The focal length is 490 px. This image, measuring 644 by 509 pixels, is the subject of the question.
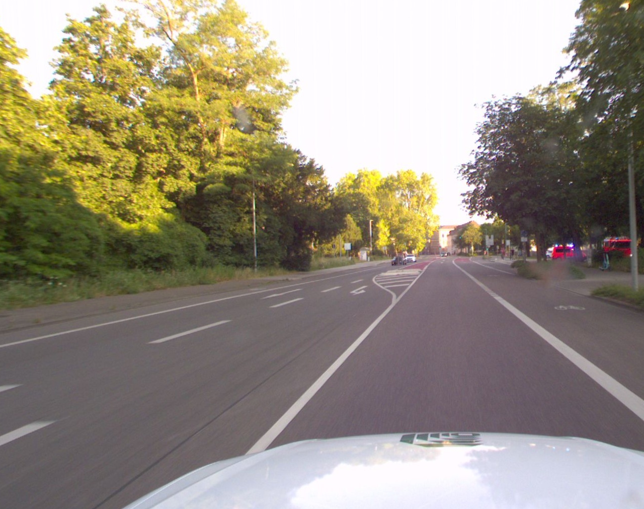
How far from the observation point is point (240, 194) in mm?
36973

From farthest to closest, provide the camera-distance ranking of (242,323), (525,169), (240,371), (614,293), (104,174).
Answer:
(104,174)
(525,169)
(614,293)
(242,323)
(240,371)

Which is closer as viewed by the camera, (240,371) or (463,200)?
(240,371)

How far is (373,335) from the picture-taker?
8.93 meters

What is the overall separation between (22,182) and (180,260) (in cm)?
926

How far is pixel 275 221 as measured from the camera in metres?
43.1

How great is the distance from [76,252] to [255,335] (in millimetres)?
14979

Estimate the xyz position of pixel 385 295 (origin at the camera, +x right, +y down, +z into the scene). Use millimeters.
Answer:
(2405, 1447, 17446)

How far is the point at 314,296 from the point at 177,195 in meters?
21.0

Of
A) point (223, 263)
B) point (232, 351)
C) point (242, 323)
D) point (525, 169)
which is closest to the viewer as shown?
point (232, 351)

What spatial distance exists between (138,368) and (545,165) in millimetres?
29695

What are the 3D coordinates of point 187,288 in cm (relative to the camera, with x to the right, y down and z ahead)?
(-666, 174, 2813)

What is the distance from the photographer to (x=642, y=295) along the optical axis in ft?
36.0

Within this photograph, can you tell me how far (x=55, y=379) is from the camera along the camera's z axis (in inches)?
293

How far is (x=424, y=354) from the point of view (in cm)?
708

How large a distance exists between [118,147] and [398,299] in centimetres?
2644

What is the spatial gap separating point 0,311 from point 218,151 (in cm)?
2199

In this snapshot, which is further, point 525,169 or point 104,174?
point 104,174

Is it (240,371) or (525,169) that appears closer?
(240,371)

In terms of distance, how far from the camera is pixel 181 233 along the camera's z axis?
3070 centimetres

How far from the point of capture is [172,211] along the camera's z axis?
36.0 metres

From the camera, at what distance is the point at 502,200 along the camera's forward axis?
90.8 feet

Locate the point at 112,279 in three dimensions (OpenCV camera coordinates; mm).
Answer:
(-8803, 1058, 24375)
